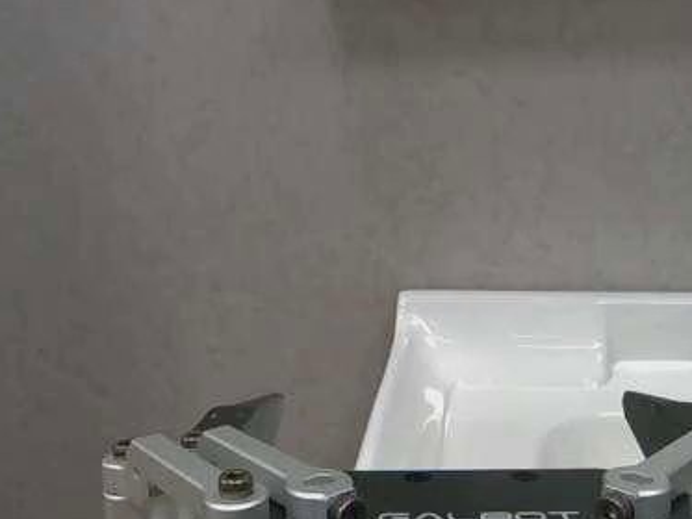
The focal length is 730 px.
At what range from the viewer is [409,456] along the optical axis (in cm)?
57.7

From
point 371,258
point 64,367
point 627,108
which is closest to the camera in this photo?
point 627,108

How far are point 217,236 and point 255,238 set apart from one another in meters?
0.04

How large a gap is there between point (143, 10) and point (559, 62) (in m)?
0.41

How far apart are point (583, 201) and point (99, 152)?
504 mm

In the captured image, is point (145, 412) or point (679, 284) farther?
point (145, 412)

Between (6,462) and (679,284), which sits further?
(6,462)

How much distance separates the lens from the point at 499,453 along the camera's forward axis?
61.1cm

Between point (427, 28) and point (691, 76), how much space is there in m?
0.25

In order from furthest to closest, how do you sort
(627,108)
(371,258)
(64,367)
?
(64,367) > (371,258) > (627,108)

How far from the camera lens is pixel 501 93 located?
2.267 feet

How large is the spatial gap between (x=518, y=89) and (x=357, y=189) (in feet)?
0.62

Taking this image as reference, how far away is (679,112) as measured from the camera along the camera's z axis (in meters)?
0.67

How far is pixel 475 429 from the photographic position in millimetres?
652

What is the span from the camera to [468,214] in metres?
0.73

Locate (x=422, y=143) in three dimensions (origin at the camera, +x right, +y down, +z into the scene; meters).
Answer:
(0.077, -0.116, 0.721)

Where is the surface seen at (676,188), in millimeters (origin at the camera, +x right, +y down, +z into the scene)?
(326, -70, 689)

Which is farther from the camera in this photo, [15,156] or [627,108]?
[15,156]

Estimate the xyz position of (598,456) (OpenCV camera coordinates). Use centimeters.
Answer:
(22.4, 17.5, 63.0)

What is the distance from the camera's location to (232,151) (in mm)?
761

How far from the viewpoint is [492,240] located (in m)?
0.74

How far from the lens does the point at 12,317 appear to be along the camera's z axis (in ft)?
2.85

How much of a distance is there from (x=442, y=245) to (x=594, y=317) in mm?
170
